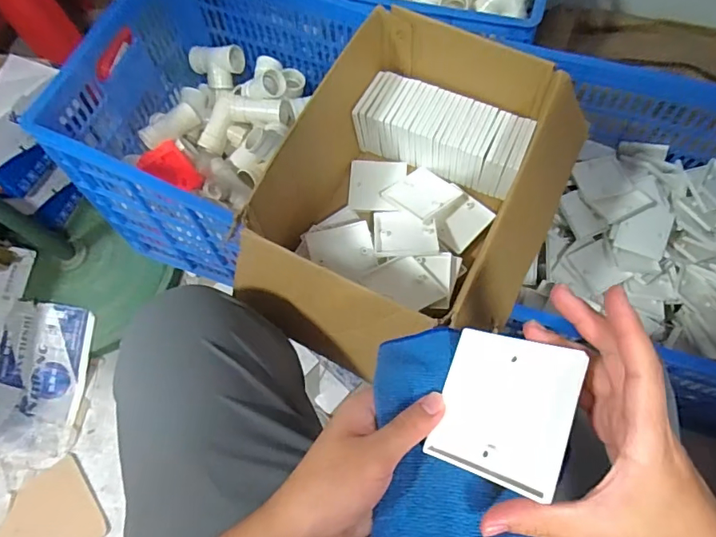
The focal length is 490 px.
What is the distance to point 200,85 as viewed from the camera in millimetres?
1116

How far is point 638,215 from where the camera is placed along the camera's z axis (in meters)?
0.795

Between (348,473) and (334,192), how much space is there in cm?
51.2

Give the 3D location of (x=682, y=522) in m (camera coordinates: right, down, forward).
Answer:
(0.165, 0.128, 0.231)

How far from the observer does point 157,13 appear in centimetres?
96.6

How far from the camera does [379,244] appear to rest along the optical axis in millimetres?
662

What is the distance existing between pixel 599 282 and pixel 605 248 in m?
0.066

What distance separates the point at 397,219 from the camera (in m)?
0.683

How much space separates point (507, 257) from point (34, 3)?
99.0 centimetres

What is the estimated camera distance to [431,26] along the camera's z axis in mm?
622

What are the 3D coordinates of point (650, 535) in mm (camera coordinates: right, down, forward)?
(151, 137, 235)

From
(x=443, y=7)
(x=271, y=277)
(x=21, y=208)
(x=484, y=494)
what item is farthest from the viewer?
(x=21, y=208)

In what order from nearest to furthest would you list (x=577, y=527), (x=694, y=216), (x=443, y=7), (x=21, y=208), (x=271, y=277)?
(x=577, y=527) < (x=271, y=277) < (x=694, y=216) < (x=443, y=7) < (x=21, y=208)

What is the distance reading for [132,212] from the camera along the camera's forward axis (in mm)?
957

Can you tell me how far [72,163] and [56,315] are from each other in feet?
1.349

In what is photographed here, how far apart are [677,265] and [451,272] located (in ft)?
1.547

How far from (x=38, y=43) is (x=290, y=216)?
0.746m

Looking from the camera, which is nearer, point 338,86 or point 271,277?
point 271,277

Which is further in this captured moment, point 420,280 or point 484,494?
point 420,280

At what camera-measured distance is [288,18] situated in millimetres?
974

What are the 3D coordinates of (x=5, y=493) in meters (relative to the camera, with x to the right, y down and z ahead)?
(-0.693, 0.447, 1.011)

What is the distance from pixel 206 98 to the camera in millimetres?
1100

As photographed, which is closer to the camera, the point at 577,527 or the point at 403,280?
the point at 577,527
